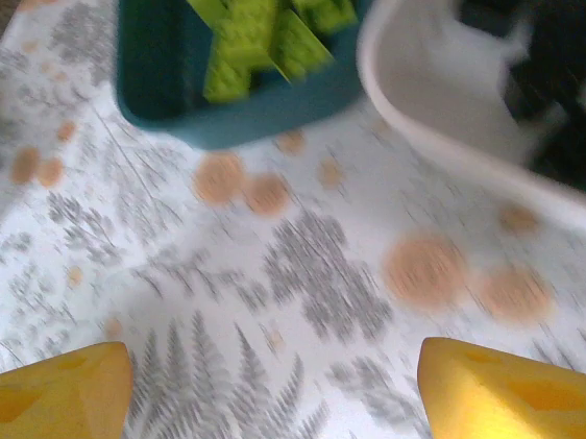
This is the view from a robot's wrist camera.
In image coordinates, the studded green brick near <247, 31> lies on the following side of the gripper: left.
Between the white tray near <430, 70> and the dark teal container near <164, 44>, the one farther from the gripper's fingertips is the dark teal container.
